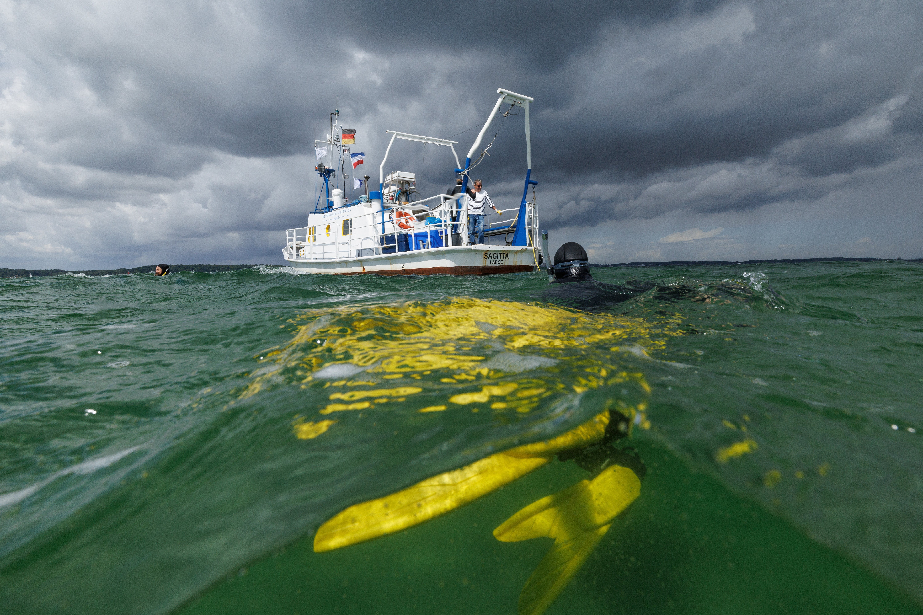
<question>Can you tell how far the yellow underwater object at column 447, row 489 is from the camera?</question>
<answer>The yellow underwater object at column 447, row 489 appears at a camera distance of 27 inches.</answer>
